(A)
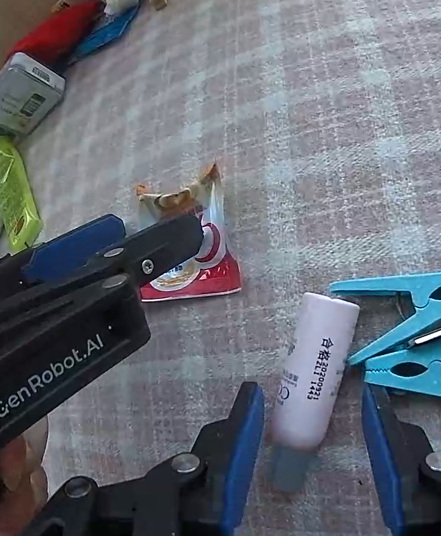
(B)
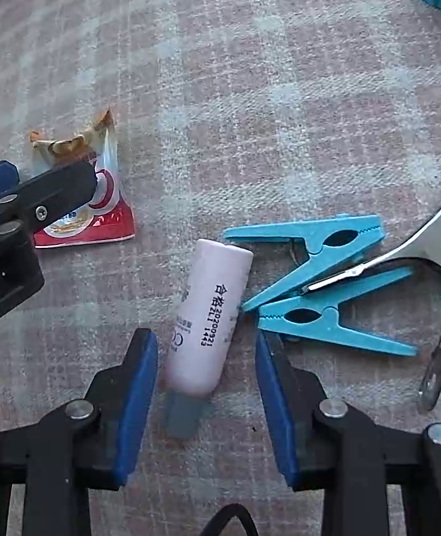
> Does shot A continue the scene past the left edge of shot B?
yes
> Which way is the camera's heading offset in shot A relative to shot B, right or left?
left
